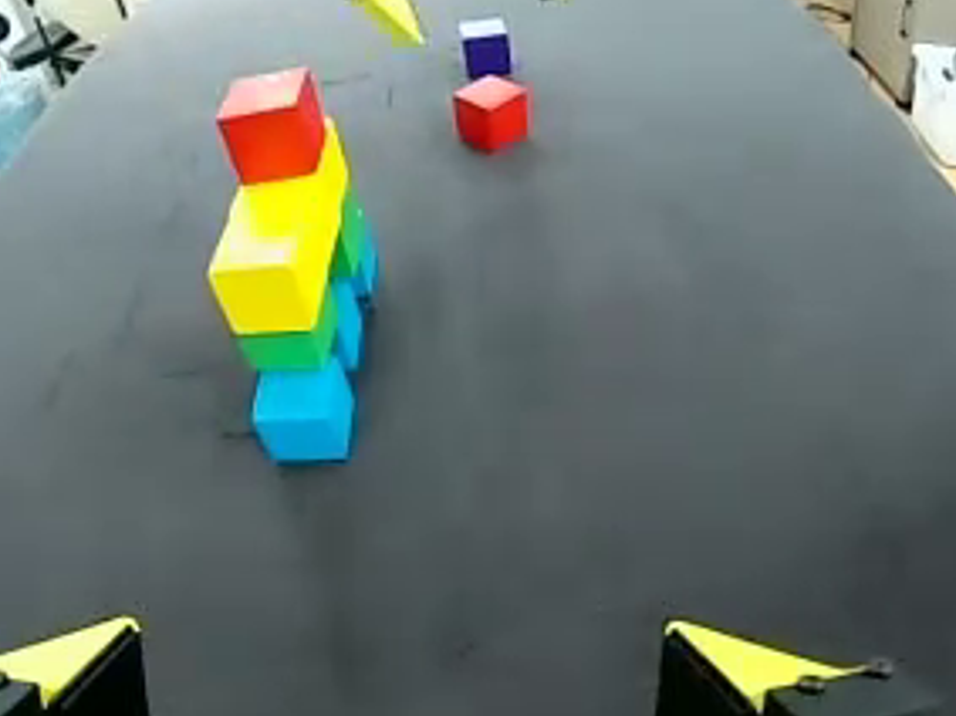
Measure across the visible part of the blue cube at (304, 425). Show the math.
True span ≈ 3.4 cm
Edge pixels: (304, 373), (304, 461)
Span in the image = 461 - 373 = 88 px
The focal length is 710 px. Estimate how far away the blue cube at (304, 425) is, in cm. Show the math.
Depth = focal length · true span / span in the image = 710 · 3.4 / 88 = 27.4 cm
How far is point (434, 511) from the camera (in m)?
0.26
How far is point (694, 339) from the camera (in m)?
0.28
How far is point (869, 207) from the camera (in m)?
0.31
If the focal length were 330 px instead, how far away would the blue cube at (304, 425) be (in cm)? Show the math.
Depth = focal length · true span / span in the image = 330 · 3.4 / 88 = 12.8 cm
